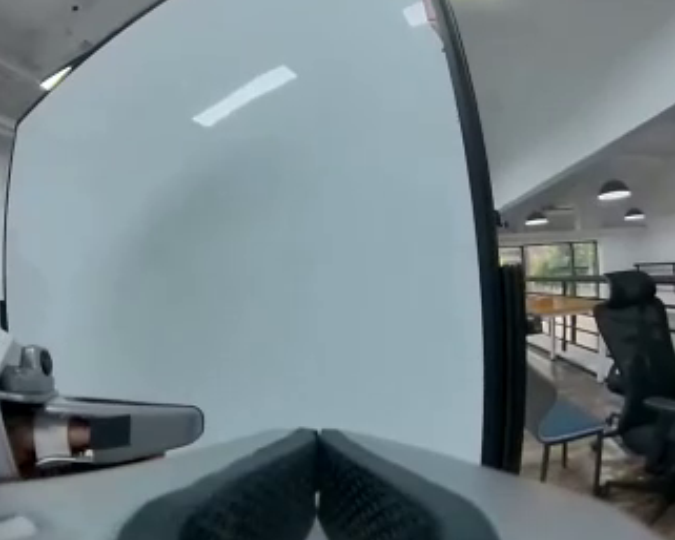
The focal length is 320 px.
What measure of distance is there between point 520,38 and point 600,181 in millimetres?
2425

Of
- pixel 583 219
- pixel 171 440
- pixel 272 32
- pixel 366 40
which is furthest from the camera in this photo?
pixel 583 219

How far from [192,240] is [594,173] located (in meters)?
5.117

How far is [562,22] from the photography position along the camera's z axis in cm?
222.9

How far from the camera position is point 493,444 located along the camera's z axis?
0.922ft

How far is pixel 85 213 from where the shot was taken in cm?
49.6

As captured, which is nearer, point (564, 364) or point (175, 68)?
point (175, 68)

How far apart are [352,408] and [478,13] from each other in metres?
3.564

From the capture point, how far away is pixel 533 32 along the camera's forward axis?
2.586 meters

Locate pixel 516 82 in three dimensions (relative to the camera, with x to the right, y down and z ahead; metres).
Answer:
(2.119, -2.197, 3.169)

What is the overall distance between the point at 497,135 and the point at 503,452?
449.2 cm

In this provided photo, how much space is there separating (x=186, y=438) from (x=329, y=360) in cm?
18.5

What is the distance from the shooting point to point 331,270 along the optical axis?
1.122 ft

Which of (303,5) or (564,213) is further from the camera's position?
(564,213)

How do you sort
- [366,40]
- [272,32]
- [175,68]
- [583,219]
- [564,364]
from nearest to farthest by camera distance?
1. [366,40]
2. [272,32]
3. [175,68]
4. [564,364]
5. [583,219]

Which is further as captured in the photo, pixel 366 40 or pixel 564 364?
pixel 564 364

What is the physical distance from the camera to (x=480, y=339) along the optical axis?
29.3 cm

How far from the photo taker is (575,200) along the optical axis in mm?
3967

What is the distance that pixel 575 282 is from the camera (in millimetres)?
3439

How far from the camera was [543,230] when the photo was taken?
412.7cm

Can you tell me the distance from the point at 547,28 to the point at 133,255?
3.999 m

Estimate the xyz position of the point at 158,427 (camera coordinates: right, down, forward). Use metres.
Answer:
(-0.109, 0.097, 0.165)

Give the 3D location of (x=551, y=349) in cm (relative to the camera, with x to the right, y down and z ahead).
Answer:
(256.7, 94.2, 334.4)
